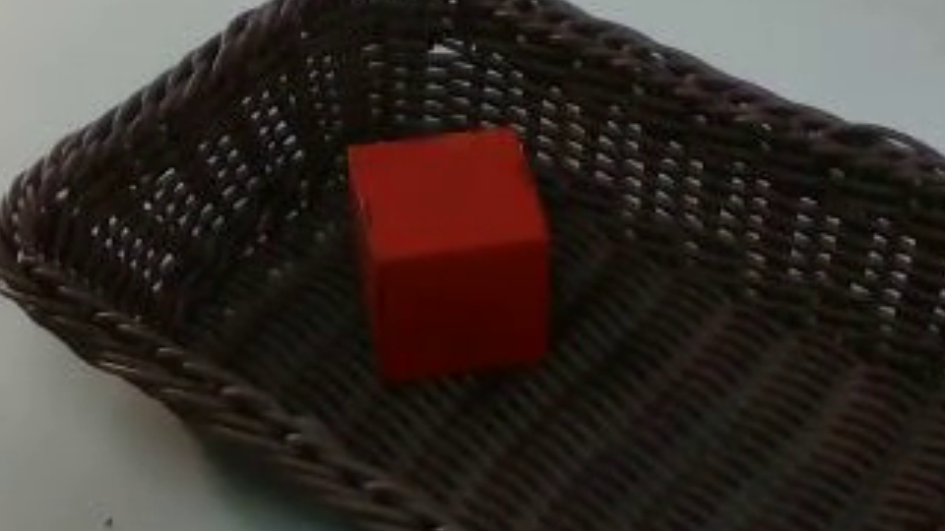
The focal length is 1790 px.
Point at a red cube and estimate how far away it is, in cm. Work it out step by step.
Location: (453, 255)
Edges: (441, 133), (469, 374)
Span in pixels = √((469 − 441)² + (374 − 133)²) = 243 px
Physical span ≈ 6.9 cm
Distance from the camera = focal length × physical span / span in pixels = 1790 × 6.9 / 243 = 50.8 cm
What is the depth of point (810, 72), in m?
0.63
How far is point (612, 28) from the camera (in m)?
0.55
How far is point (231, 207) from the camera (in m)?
0.57
